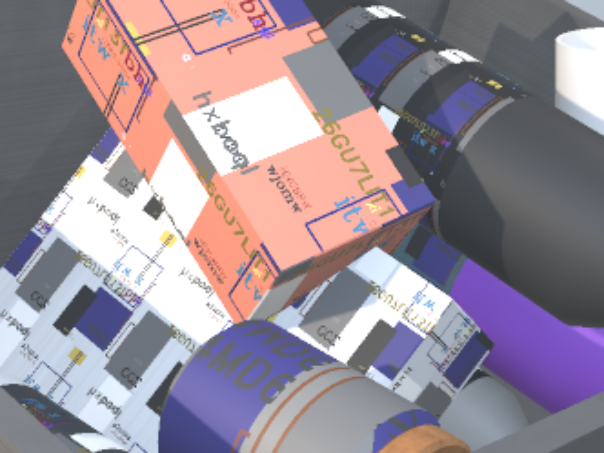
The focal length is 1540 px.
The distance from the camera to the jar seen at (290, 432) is 569 millimetres.
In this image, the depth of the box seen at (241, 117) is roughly 685 millimetres.
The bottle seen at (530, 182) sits 729 millimetres from the camera.
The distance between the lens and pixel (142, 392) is 731 millimetres.
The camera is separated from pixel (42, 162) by 851 millimetres.
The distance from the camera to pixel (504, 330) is 803 millimetres.
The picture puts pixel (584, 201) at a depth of 714 millimetres.
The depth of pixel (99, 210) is 783 millimetres.
